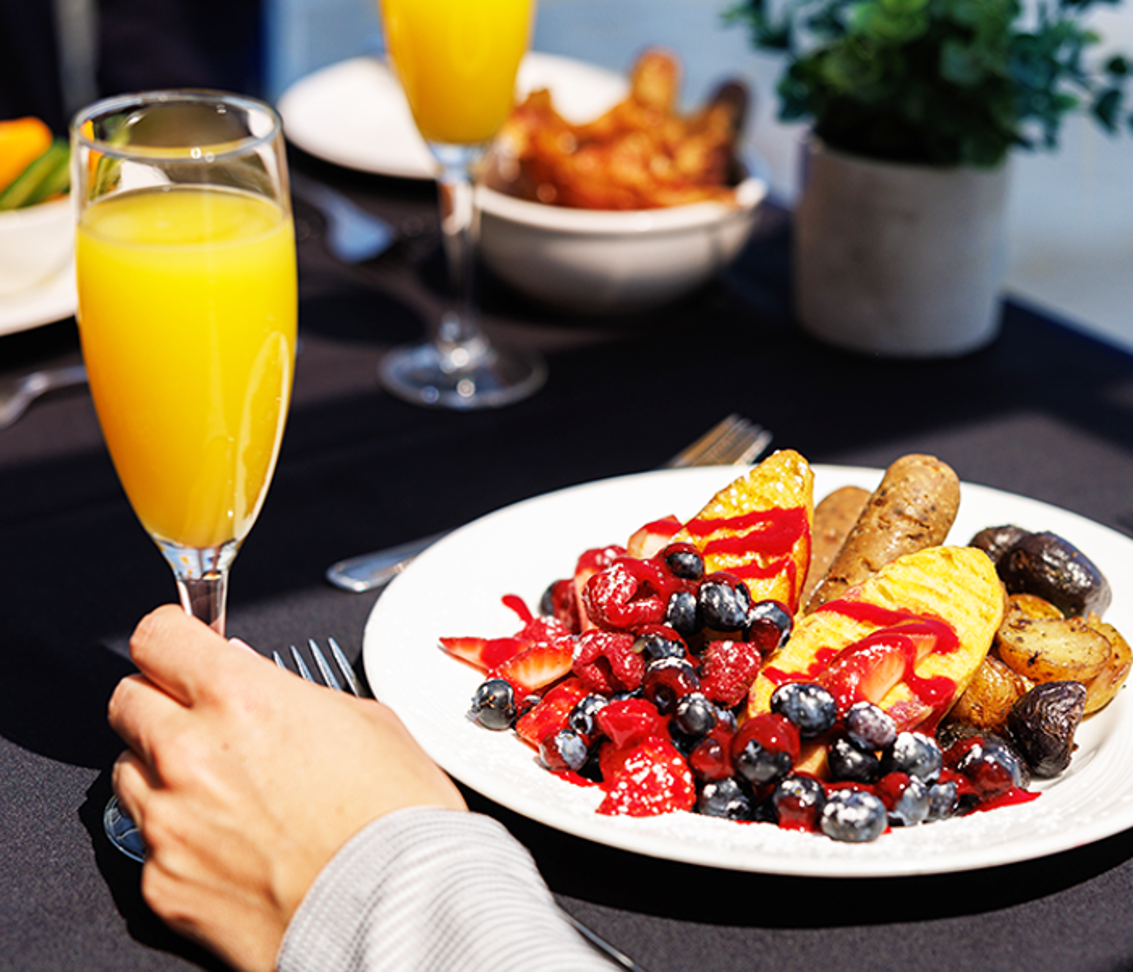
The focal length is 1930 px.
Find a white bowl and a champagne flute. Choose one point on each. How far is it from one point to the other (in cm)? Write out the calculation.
White bowl: at (614, 248), depth ≈ 83.7 cm
Champagne flute: at (188, 324), depth ≈ 56.1 cm
Difference across the image ≈ 14.2 cm
Depth difference = 83.7 - 56.1 = 27.6 cm
Straight-line distance = sqrt(difference across the image^2 + depth difference^2) = sqrt(14.2^2 + 27.6^2) = 31.0 cm
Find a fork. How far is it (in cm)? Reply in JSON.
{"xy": [700, 452], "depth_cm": 74.1}
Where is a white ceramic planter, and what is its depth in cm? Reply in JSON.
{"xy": [899, 255], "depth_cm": 82.6}
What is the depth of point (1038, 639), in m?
0.595
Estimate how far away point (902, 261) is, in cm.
82.7
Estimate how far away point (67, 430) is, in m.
0.765
